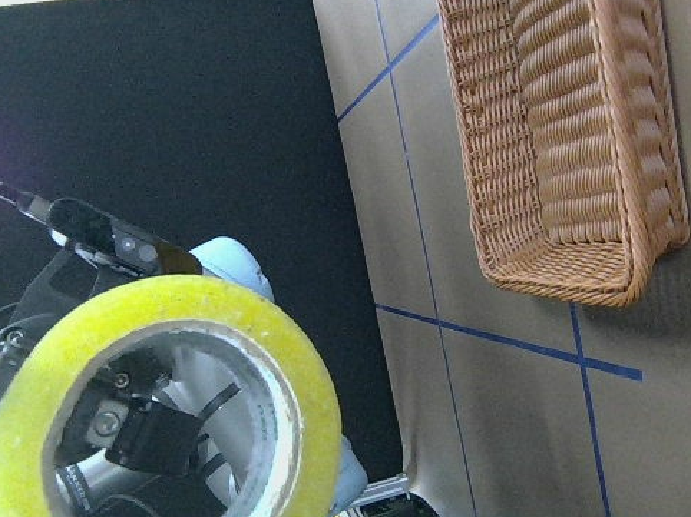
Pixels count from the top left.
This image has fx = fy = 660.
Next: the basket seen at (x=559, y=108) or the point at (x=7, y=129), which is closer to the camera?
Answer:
The basket seen at (x=559, y=108)
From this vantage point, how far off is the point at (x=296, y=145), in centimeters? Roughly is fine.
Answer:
141 centimeters
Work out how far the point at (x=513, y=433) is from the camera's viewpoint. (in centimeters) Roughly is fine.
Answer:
84 centimeters
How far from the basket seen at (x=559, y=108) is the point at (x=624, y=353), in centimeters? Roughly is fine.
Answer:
22 centimeters
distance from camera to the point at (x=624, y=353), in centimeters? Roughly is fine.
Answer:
57 centimeters
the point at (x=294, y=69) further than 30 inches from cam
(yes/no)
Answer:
Yes
